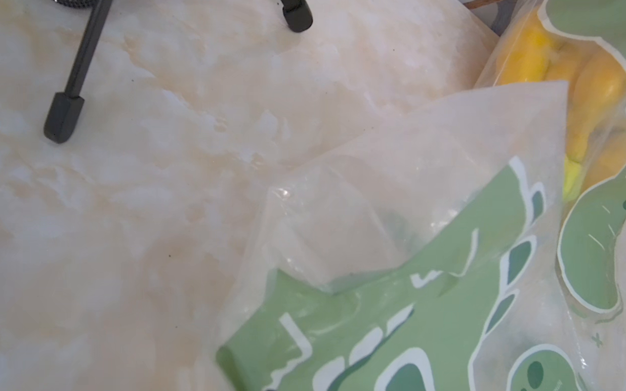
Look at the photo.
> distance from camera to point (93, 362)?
129 millimeters
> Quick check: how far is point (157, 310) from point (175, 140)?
83 millimeters
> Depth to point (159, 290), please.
151 millimeters
